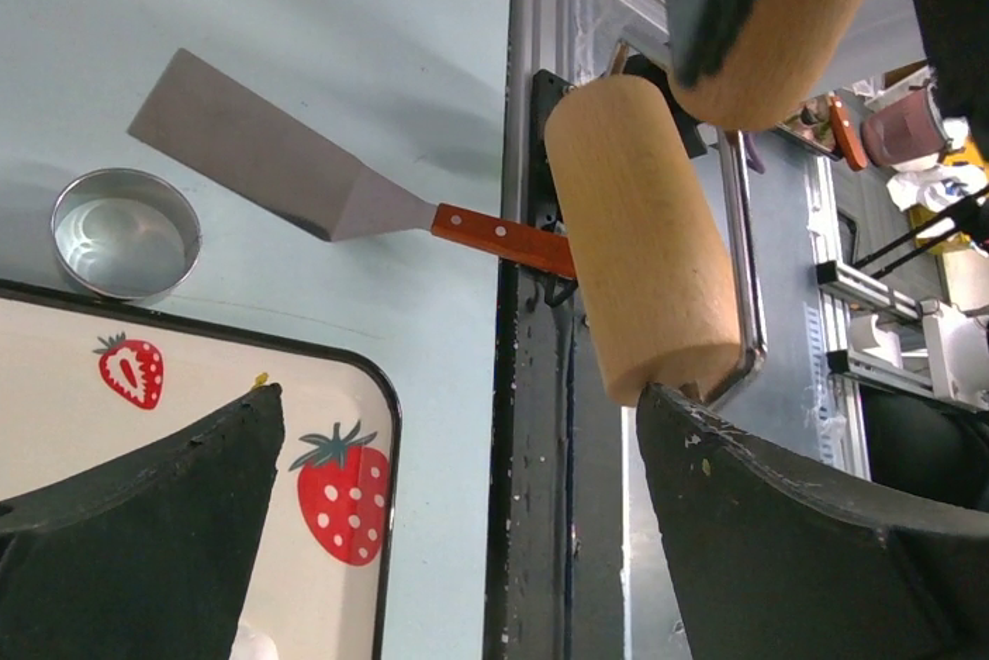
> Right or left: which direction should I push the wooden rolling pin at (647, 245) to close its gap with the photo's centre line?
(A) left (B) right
(A) left
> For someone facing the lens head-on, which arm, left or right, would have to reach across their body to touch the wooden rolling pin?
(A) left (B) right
(B) right
